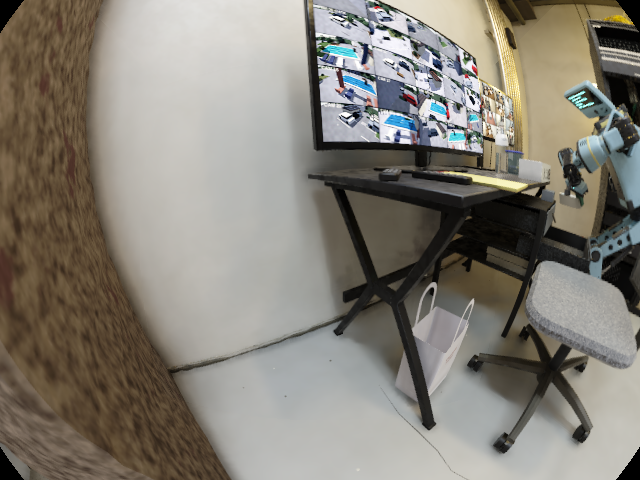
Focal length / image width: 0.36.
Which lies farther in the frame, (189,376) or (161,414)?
(189,376)

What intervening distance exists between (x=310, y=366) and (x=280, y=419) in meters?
0.274

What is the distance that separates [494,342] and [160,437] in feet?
4.146

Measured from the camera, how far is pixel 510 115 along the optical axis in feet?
3.501

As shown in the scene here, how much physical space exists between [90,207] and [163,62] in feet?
1.661

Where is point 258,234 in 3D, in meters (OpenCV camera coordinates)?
(-0.222, -0.020, 0.810)

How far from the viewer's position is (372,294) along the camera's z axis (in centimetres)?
71.5

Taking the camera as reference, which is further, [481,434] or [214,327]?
[214,327]

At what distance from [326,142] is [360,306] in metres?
0.547

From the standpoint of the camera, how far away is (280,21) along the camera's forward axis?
57.5cm

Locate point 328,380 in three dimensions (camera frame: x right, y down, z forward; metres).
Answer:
(0.033, 0.550, 0.784)

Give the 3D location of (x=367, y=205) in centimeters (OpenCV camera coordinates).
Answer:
(21.2, -15.4, 100.2)

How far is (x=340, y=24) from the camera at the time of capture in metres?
0.438

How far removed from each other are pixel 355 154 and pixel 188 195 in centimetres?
65.8

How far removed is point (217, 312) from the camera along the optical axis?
32.10 inches

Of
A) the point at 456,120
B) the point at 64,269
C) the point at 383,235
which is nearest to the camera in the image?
the point at 64,269

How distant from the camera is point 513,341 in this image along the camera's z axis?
0.762 metres

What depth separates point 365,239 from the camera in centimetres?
105.4

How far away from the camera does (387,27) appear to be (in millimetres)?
496

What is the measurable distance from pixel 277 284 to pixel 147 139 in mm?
725

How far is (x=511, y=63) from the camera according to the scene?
128.5cm

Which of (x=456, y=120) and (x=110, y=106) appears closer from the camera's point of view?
(x=110, y=106)

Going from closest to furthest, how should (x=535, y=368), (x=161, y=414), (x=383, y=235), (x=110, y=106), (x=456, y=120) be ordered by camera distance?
(x=161, y=414), (x=110, y=106), (x=535, y=368), (x=456, y=120), (x=383, y=235)
